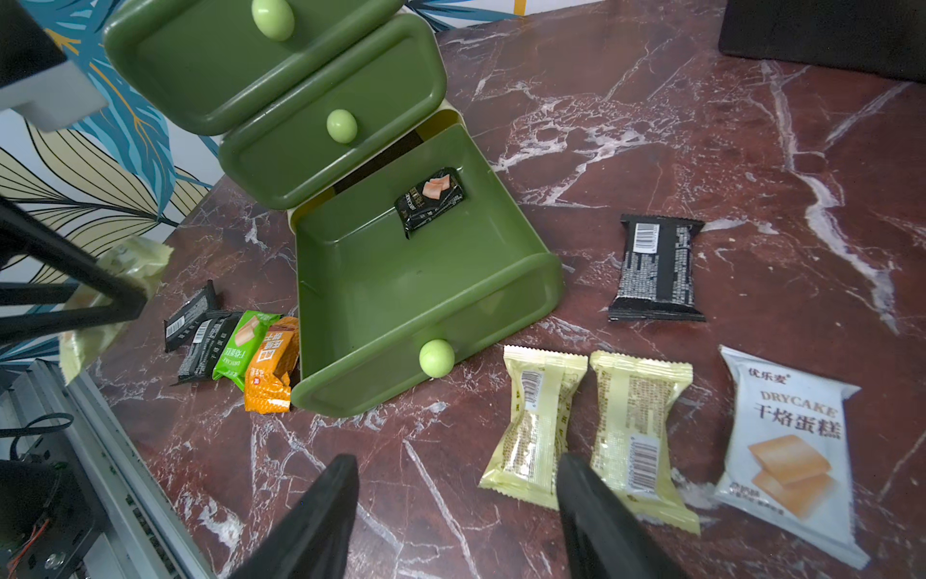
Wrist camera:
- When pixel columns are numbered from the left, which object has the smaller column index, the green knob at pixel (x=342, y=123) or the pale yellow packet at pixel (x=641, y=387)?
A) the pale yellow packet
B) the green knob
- B
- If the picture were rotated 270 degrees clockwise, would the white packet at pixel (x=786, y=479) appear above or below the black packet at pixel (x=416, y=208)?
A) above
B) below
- A
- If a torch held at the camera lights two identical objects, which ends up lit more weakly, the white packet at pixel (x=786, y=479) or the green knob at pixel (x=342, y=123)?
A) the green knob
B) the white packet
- A
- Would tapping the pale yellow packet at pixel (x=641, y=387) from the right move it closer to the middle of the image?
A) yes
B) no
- A
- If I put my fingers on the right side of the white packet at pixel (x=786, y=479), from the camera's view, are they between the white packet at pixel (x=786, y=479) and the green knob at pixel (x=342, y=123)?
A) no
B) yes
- A
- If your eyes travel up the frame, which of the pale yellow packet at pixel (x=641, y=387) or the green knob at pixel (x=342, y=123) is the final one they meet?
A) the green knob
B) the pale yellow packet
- A
